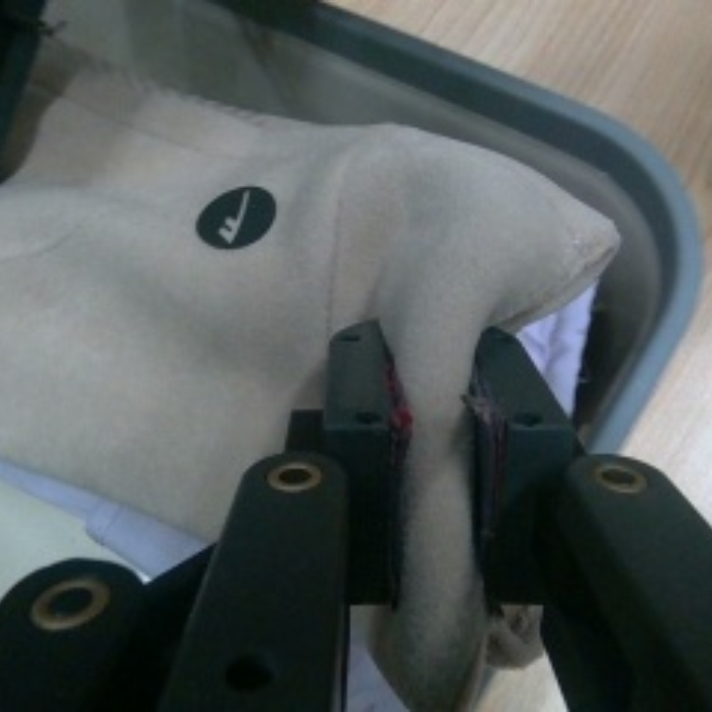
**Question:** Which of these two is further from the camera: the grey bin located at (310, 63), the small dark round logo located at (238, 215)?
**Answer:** the grey bin

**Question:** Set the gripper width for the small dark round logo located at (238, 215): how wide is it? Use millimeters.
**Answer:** about 16 millimeters

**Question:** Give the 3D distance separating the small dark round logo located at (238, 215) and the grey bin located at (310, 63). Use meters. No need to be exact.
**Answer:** about 0.07 meters

